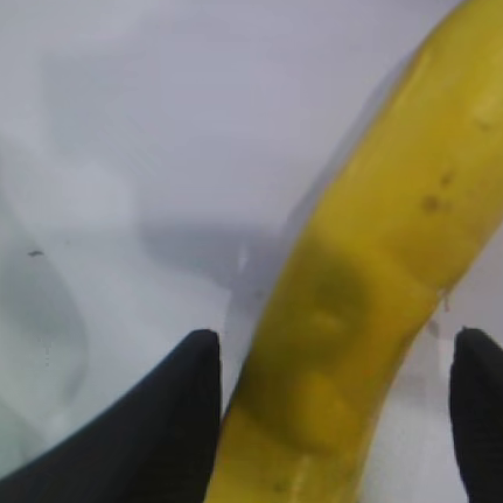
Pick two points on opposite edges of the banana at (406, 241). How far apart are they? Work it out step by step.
True size ≈ 3.1 cm
Edges: (322, 196), (464, 272)
Apparent size = √((464 − 322)² + (272 − 196)²) = 161 px
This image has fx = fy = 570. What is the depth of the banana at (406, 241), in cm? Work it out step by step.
Distance from the camera = focal length × true size ÷ apparent size = 570 × 3.1 ÷ 161 = 11.0 cm
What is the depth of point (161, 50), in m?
0.154
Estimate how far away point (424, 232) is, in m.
0.104
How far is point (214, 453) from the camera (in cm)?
11.3
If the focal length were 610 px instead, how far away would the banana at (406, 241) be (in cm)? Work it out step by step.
Distance from the camera = focal length × true size ÷ apparent size = 610 × 3.1 ÷ 161 = 11.7 cm
